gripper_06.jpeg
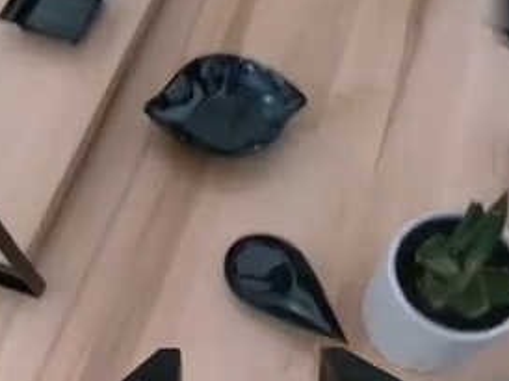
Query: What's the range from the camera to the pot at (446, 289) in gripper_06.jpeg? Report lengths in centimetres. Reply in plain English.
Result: From the lens, the pot at (446, 289) in gripper_06.jpeg is about 30.5 cm away.
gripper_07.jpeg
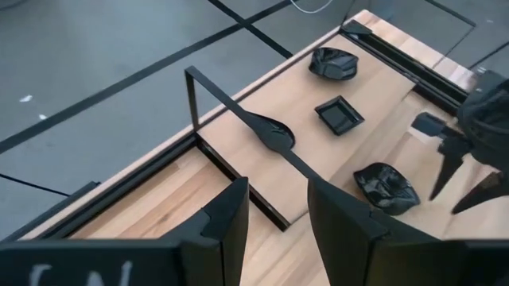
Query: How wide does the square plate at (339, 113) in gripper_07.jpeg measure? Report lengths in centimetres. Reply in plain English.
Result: The square plate at (339, 113) in gripper_07.jpeg has a width of 6.0 cm.
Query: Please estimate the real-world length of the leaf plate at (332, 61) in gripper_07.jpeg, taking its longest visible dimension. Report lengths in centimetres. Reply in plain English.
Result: The actual length of the leaf plate at (332, 61) in gripper_07.jpeg is close to 8.6 cm.
